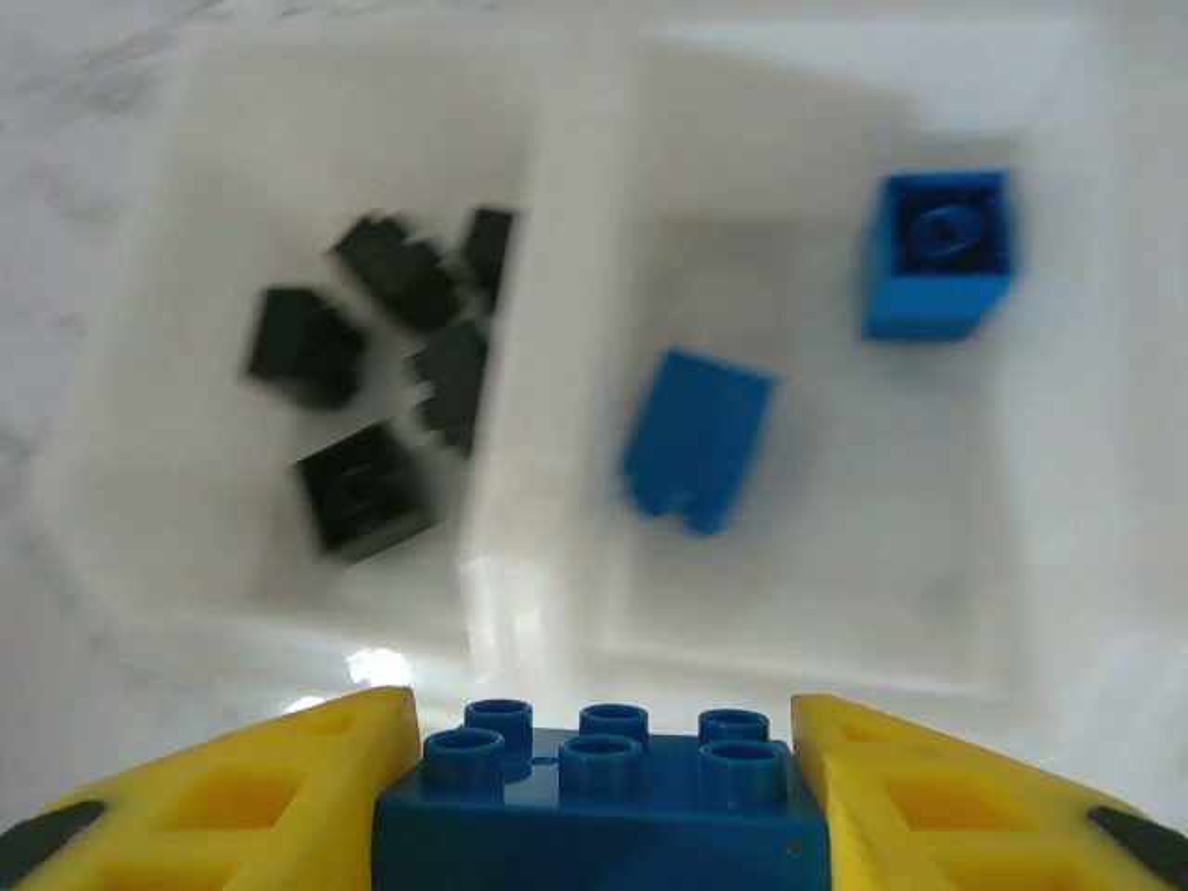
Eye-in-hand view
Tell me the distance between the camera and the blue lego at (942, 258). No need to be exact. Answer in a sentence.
The estimated depth of the blue lego at (942, 258) from the camera is 188 mm.

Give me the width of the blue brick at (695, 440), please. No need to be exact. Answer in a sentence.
The real-world width of the blue brick at (695, 440) is close to 32 mm.

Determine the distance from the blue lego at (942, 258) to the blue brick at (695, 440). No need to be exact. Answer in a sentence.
Going straight from the blue lego at (942, 258) to the blue brick at (695, 440) covers 79 mm.

